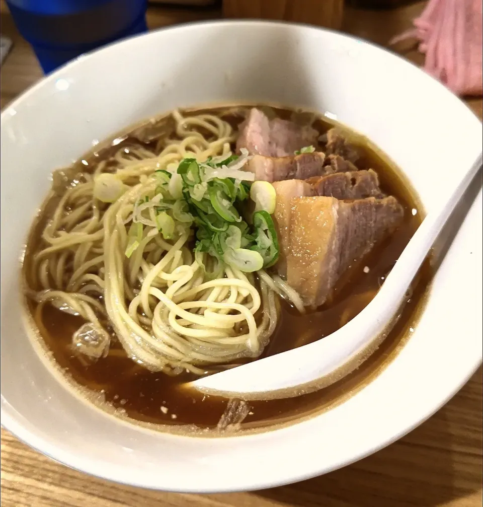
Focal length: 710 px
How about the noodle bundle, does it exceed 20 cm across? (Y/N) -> N
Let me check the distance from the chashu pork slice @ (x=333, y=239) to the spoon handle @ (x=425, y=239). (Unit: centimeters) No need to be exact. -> 4 cm
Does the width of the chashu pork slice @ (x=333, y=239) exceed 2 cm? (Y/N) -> Y
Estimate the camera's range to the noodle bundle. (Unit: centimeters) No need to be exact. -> 32 cm
